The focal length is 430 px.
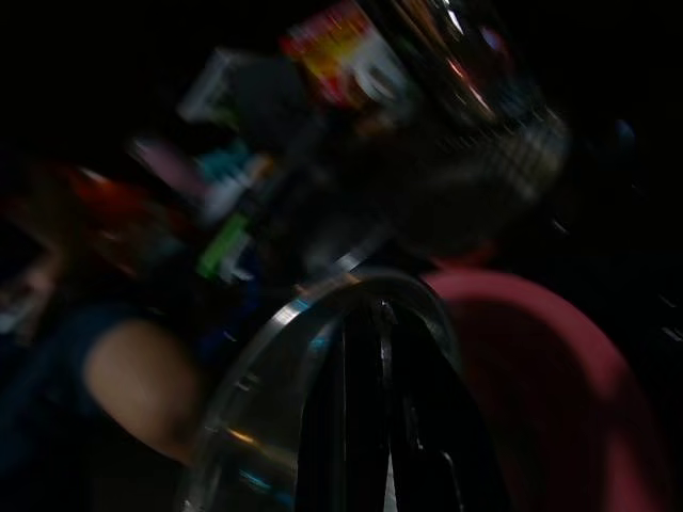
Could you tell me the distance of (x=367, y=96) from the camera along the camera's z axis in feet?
1.702

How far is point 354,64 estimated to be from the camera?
0.494 metres

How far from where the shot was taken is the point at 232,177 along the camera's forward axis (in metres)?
0.860

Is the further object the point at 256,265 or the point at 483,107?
the point at 256,265

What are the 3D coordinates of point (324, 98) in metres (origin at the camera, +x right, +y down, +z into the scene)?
(-0.022, -0.202, 0.584)

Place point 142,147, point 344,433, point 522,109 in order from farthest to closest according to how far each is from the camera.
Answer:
point 142,147 → point 522,109 → point 344,433

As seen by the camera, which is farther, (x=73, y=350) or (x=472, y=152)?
(x=73, y=350)

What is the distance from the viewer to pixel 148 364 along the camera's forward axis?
0.473m

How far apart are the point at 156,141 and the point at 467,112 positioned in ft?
2.763

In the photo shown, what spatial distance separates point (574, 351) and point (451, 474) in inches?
4.55

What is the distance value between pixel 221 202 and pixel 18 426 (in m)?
0.464

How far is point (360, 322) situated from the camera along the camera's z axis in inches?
3.70

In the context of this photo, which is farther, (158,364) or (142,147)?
(142,147)

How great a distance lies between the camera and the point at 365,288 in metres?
0.154

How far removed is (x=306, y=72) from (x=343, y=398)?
0.586 metres

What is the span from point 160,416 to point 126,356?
8.7 cm

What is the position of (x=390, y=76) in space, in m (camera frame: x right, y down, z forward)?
(0.055, -0.194, 0.489)

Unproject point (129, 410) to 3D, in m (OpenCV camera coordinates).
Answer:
(-0.222, 0.170, 0.448)

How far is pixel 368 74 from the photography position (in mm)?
490

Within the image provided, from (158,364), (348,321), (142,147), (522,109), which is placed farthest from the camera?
(142,147)

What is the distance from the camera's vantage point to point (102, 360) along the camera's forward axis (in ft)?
1.618

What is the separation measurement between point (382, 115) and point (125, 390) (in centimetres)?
41.4

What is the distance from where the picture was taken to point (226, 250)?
2.029ft
